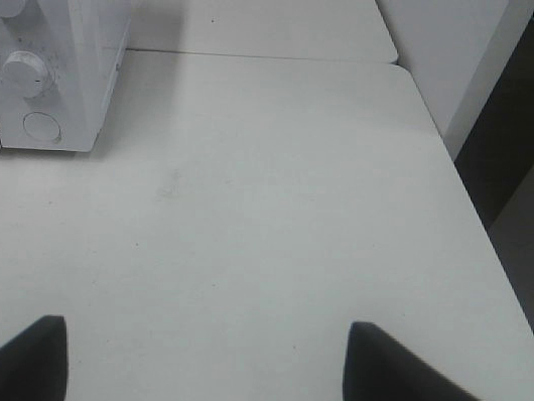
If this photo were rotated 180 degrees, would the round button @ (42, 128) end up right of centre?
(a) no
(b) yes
(b) yes
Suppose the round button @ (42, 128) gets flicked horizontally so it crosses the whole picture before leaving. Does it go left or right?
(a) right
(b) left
(a) right
